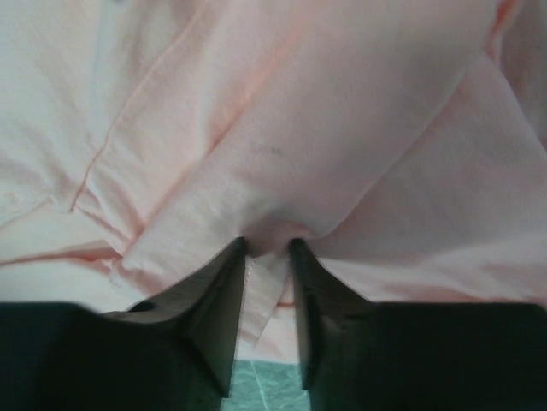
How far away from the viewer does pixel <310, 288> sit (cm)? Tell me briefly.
Looking through the camera, pixel <310, 288> is about 8.9 centimeters away.
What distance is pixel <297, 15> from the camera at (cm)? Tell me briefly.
From where the picture was taken, pixel <297, 15> is about 10.8 centimeters away.
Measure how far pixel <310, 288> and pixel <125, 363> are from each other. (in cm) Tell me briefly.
The distance from pixel <310, 288> to pixel <125, 363> is 5.3 centimeters.
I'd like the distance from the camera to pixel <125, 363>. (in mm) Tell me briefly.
Seen from the camera, pixel <125, 363> lies at a depth of 44 millimeters.
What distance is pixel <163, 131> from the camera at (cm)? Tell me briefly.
The camera is separated from pixel <163, 131> by 15.1 centimeters.
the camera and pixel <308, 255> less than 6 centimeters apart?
No
